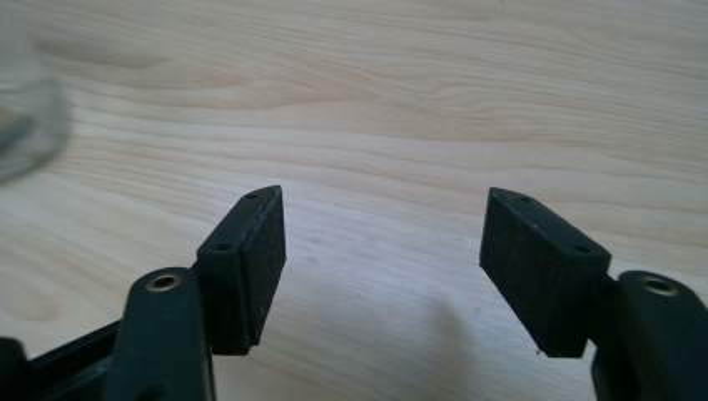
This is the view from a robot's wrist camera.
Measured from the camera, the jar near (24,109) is 17.9 cm away.
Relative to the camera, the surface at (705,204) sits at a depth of 14.7 cm.
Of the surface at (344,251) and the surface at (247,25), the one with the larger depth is the surface at (247,25).
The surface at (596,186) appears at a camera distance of 15.1 cm.
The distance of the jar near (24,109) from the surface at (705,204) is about 31.2 cm.
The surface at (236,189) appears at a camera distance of 15.0 cm.
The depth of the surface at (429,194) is 14.9 cm.
